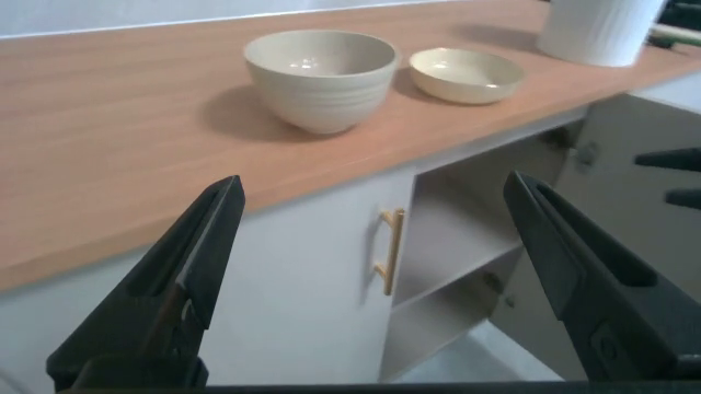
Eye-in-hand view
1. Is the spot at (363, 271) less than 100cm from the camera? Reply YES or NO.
YES
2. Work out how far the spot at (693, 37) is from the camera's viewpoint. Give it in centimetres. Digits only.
68.2
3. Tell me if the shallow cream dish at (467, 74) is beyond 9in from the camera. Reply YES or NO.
YES
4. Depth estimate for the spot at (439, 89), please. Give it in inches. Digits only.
16.7
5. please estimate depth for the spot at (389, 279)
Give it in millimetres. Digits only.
472
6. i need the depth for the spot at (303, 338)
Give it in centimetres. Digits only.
46.2
